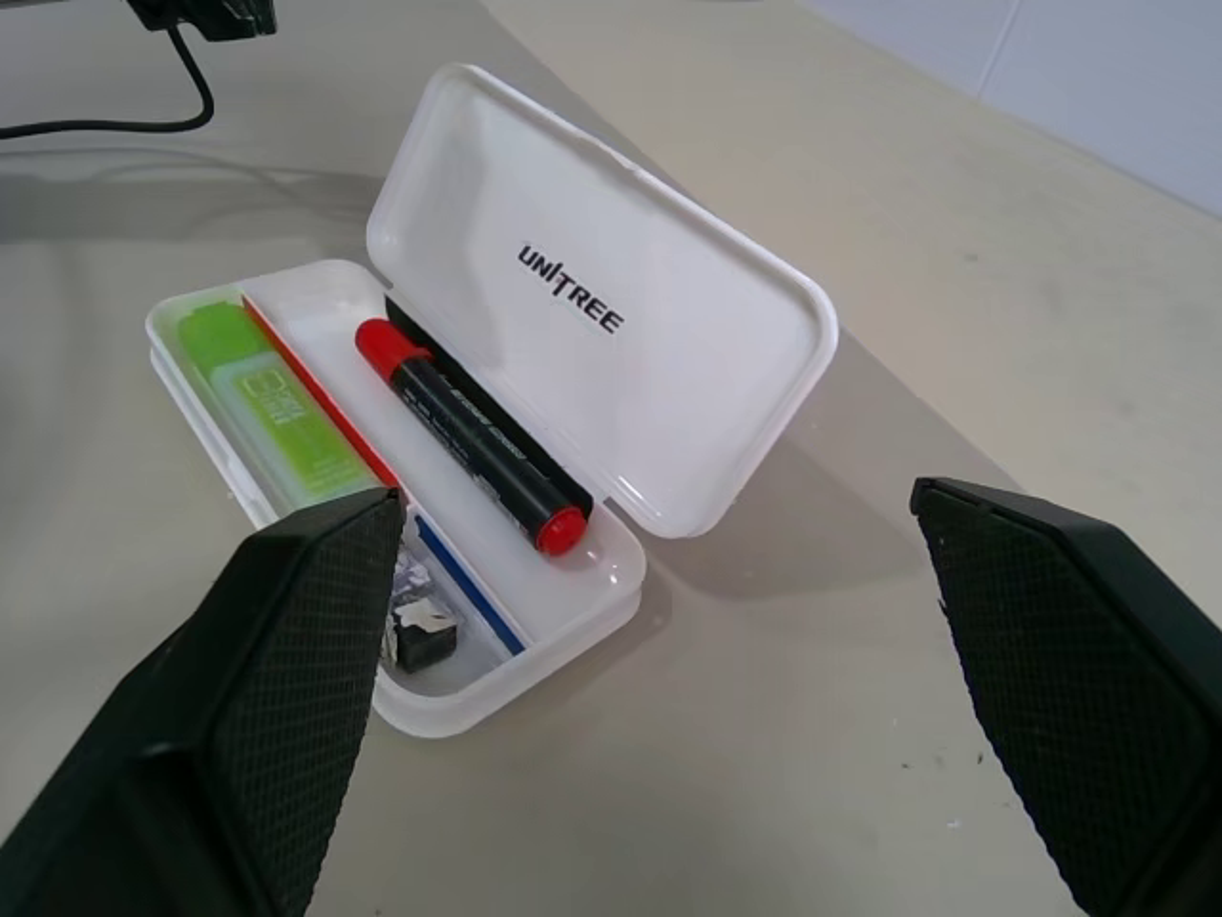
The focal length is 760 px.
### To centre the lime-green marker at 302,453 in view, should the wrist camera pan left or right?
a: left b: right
a: left

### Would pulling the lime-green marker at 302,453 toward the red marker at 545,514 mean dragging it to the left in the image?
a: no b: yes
a: no

